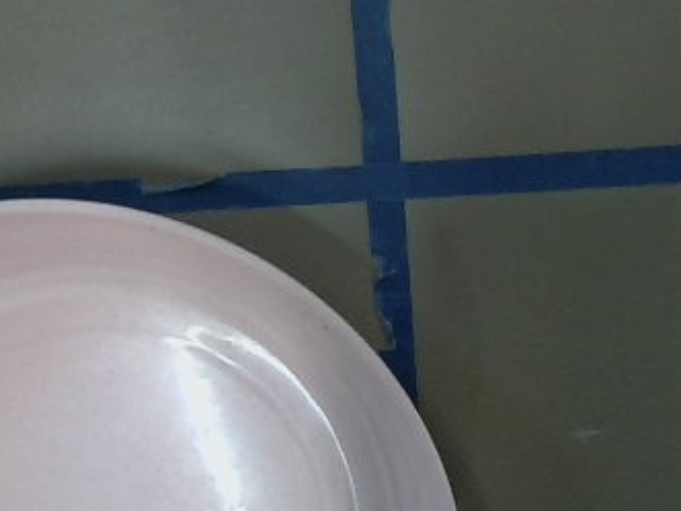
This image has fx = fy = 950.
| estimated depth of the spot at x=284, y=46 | 24.4 centimeters. |
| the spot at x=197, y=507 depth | 27.7 centimeters. |
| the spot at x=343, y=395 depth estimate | 25.7 centimeters. |
